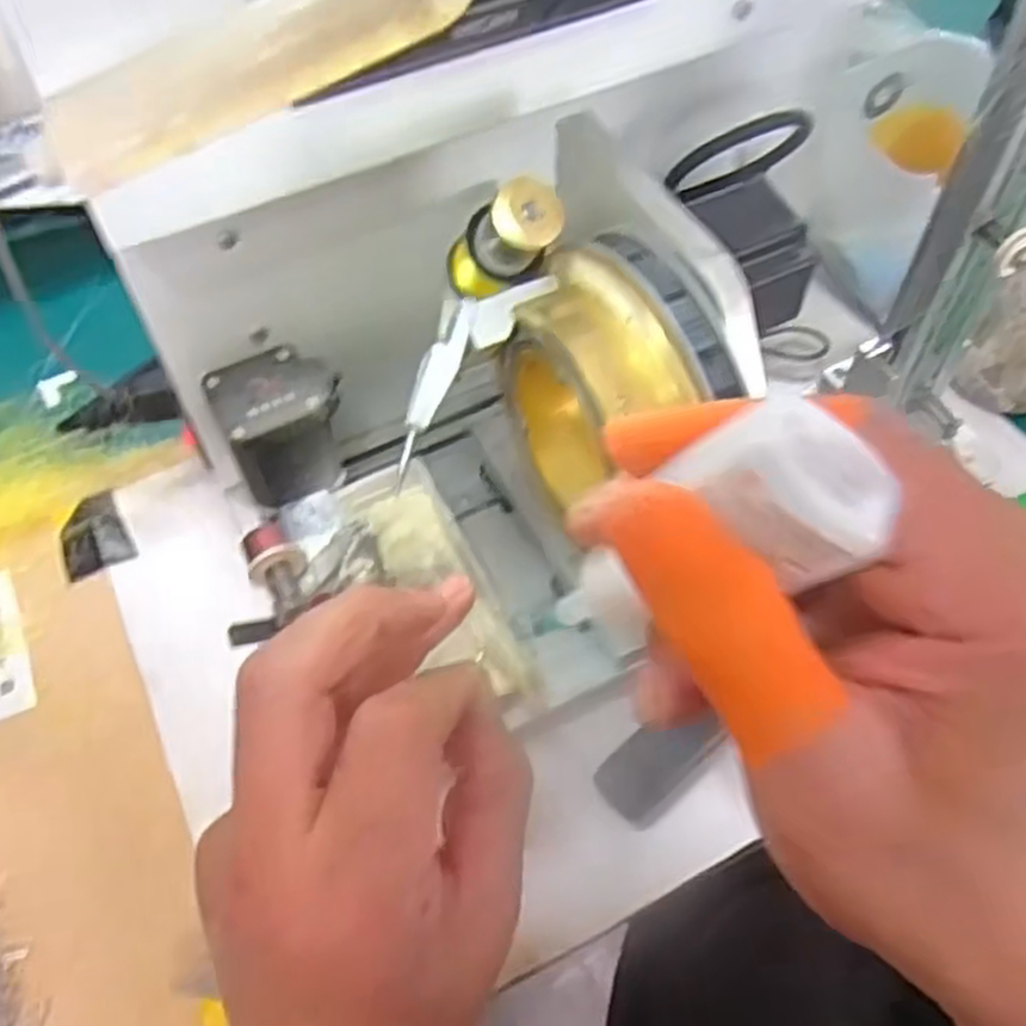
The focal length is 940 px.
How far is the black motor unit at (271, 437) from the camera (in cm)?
40.6
